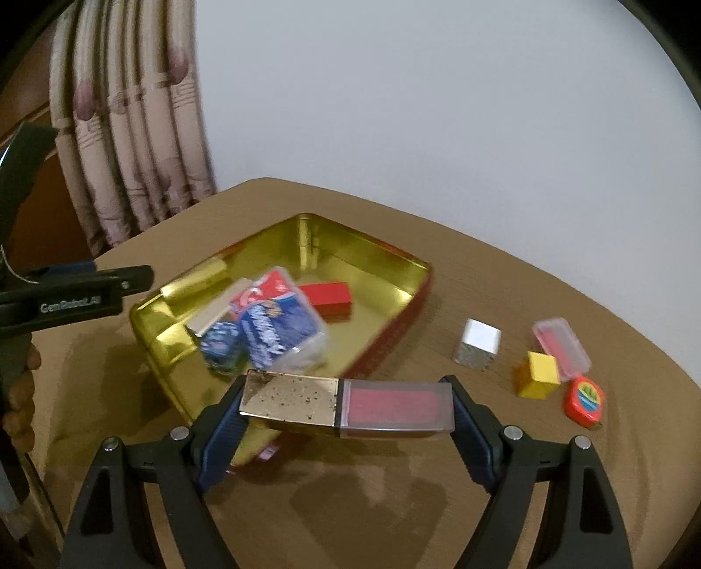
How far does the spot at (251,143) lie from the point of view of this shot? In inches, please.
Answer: around 21.4 inches
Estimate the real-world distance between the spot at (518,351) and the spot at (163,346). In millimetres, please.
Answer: around 342 millimetres
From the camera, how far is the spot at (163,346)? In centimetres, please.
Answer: around 21.0 centimetres
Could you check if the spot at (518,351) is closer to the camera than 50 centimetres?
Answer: yes
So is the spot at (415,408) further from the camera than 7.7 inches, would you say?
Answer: no
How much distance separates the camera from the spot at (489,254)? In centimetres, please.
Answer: around 33.3 centimetres
